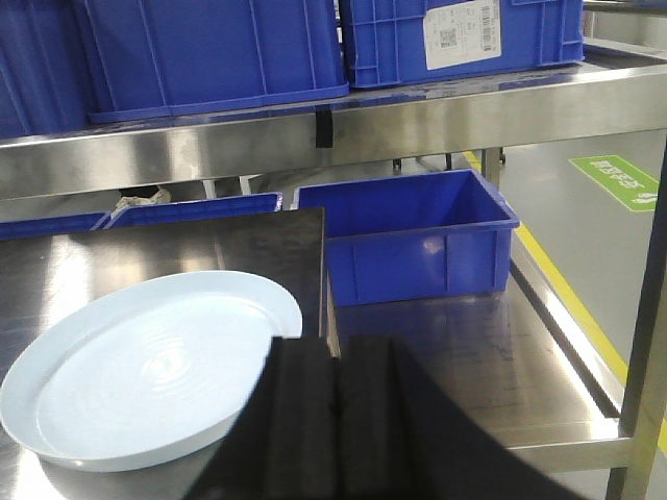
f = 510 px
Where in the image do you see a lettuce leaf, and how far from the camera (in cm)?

Not found

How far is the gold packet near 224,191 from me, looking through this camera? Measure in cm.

No gold packet in this image

Would you say the blue crate near 416,234 lies more than 130 cm from where the camera is? (yes/no)

No

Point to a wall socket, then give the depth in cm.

Not in the image

